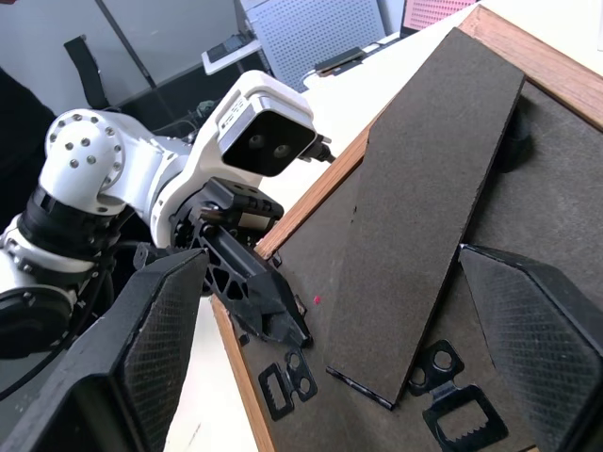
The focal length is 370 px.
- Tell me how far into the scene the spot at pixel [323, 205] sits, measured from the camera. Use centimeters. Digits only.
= 17.9
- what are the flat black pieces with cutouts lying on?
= the dark board with the wooden border
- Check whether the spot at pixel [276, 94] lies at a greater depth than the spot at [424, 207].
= Yes.
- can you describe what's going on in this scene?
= a white and black robot arm with a camera and a black gripper reaches over a dark board with a wooden border. a long dark panel sits on the board, with flat black pieces with cutouts near its lower end. two dark textured gripper fingers poke in from the left and right edges, and there are perforated panels in the background.
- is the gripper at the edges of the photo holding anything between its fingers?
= no, nothing's gripped
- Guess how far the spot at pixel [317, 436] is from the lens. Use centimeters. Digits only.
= 13.0
